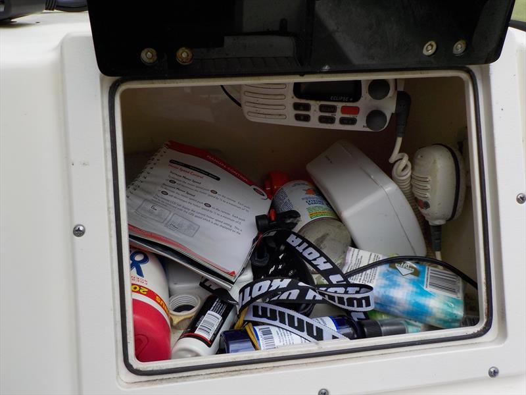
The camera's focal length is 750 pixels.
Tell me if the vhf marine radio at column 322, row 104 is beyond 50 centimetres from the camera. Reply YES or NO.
YES
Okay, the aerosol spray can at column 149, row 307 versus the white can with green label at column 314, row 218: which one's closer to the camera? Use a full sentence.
Comparing the aerosol spray can at column 149, row 307 with the white can with green label at column 314, row 218, the nearer to the camera is the aerosol spray can.
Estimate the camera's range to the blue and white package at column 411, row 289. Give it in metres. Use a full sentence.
Relative to the camera, the blue and white package at column 411, row 289 sits at a depth of 0.721 metres.
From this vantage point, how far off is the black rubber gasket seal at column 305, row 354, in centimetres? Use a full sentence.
The depth of the black rubber gasket seal at column 305, row 354 is 63.5 centimetres.
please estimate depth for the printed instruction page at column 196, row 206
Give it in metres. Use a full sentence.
The printed instruction page at column 196, row 206 sits 0.764 metres from the camera.
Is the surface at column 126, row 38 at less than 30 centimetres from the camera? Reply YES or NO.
NO
